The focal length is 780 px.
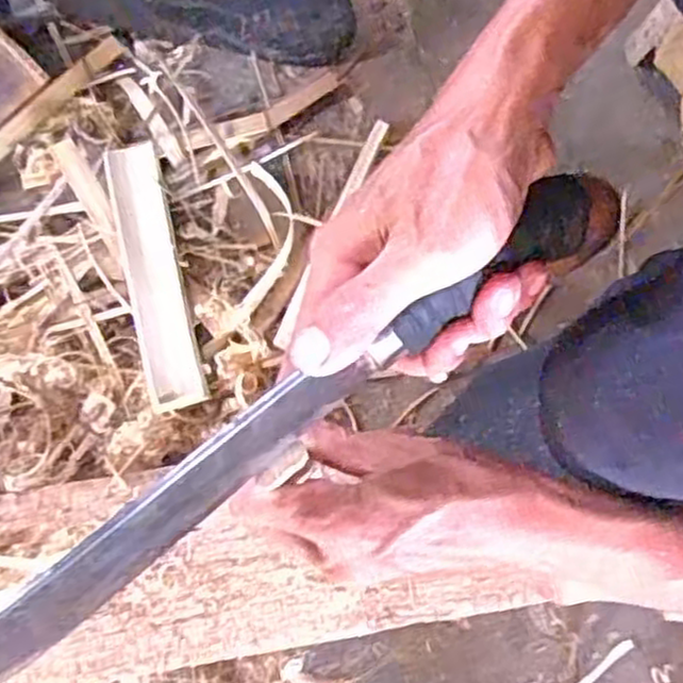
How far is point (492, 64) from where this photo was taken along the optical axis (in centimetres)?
27.2

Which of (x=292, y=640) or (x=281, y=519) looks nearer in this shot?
(x=281, y=519)

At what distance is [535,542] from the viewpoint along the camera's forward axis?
0.320 meters

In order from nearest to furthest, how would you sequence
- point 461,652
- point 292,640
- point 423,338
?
point 423,338 → point 292,640 → point 461,652

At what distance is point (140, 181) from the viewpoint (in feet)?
1.822

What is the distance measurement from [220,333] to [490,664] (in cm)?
28.5

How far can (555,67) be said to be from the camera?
10.97 inches

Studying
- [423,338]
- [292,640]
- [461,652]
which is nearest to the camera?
[423,338]

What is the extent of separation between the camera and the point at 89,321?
54.1cm

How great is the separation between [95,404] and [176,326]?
0.248ft

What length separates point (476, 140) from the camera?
0.267 meters

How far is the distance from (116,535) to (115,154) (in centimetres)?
35.0

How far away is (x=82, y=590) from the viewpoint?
0.288 metres

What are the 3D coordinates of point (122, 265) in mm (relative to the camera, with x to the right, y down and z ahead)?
(-155, -54, 555)

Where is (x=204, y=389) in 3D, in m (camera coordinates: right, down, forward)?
(-0.092, 0.032, 0.531)

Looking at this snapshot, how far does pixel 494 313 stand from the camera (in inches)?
11.76

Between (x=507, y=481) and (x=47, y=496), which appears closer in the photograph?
(x=507, y=481)

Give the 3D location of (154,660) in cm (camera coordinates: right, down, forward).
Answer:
(-11.1, 18.8, 47.3)

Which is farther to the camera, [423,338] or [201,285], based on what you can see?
[201,285]

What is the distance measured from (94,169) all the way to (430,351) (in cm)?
36.9

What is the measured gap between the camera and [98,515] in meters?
0.493

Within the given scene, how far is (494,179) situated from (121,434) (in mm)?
335

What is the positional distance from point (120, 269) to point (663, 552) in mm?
399
